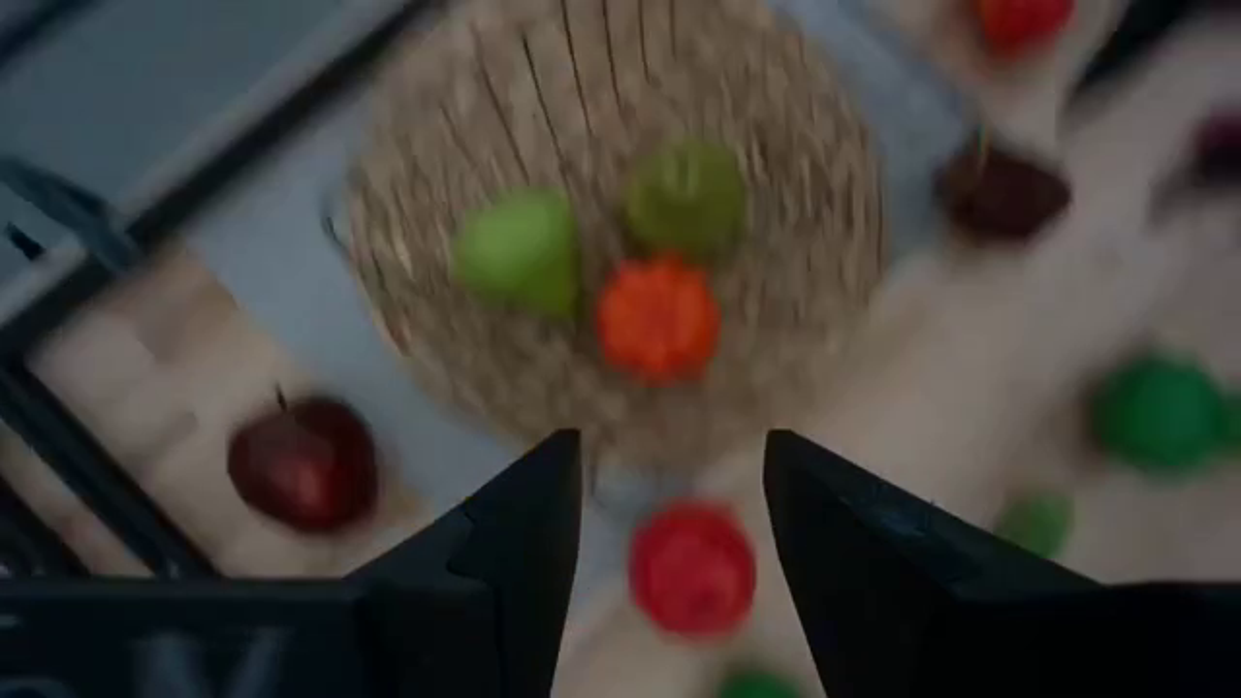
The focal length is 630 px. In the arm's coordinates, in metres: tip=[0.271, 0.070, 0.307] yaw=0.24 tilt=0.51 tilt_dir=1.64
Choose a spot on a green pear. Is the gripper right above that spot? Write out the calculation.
Green pear: pixel (514, 245)
Where the gripper would land: (598, 457)
Gap right in the image ≈ -0.051 m
Gap up in the image ≈ 0.120 m
Image right, in the arm's axes = (cos(yaw), sin(yaw)) = (cos(0.24), sin(0.24)) = (0.971, 0.238)
Image up, in the arm's axes = (-sin(yaw), cos(yaw)) = (-0.238, 0.971)
Move = gap right * image right + gap up * image up = -0.051 * (0.971, 0.238) + 0.120 * (-0.238, 0.971) = (-0.078, 0.104) m
New position = tip + move = (0.271, 0.070) + (-0.078, 0.104) = (0.193, 0.174) m
Distance to move = sqrt((-0.078)^2 + 0.104^2) = 0.130 m
Lined up (within 0.02 m)? 0.130 >= 0.02, so no
